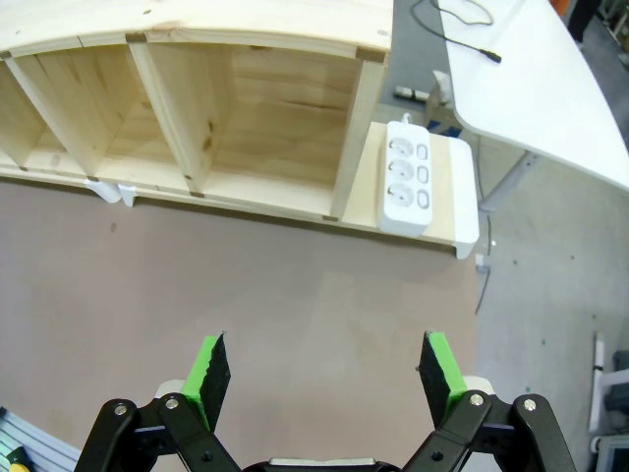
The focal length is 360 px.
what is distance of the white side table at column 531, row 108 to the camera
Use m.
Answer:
0.723 m
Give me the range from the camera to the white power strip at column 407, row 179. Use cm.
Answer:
48.1 cm
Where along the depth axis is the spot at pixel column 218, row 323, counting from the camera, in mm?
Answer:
476 mm
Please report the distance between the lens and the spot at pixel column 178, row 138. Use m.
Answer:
0.368 m
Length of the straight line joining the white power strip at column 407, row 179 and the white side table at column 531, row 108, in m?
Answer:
0.530 m
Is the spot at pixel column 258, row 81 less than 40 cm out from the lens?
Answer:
No
